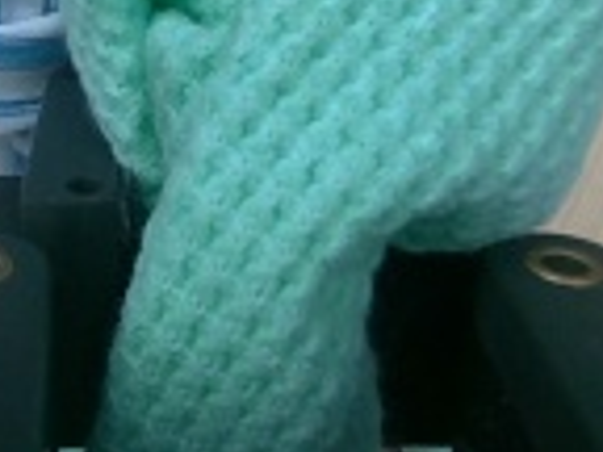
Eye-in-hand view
Work out how far the green cloth at (358, 98) is from the spot at (575, 399). (in m)
Answer: about 0.026 metres
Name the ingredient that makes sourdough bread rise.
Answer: a fermented sourdough starter
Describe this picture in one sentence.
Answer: A mint-green knitted cloth hangs down between dark gripper parts, with some blue-and-white striped fabric at the upper left.
Depth to the green cloth at (358, 98), please. (in m)
Answer: about 0.070 metres
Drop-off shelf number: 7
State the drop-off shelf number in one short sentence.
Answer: The drop-off shelf number is 7.
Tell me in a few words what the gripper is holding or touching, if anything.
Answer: a mint-green knitted cloth
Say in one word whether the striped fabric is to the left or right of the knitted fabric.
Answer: Left
